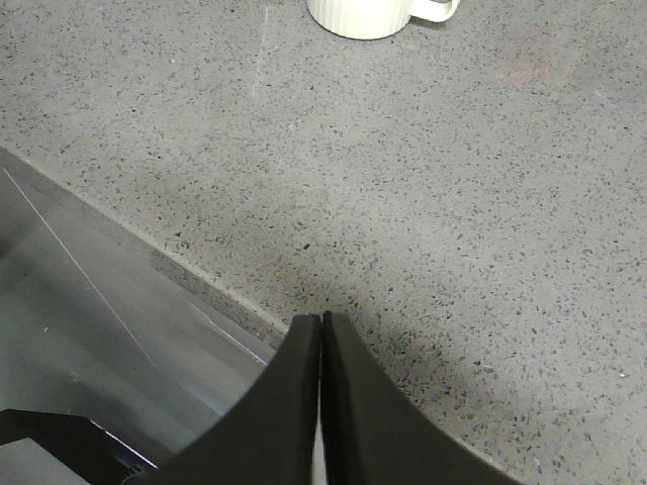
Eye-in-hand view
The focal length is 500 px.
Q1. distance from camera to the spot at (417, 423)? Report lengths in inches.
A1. 2.8 inches

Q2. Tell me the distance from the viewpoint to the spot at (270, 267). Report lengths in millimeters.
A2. 248 millimeters

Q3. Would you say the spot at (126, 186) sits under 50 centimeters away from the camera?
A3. Yes

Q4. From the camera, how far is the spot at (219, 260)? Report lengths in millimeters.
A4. 248 millimeters

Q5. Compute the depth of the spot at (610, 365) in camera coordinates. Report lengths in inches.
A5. 9.2 inches

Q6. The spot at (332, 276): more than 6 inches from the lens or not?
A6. Yes

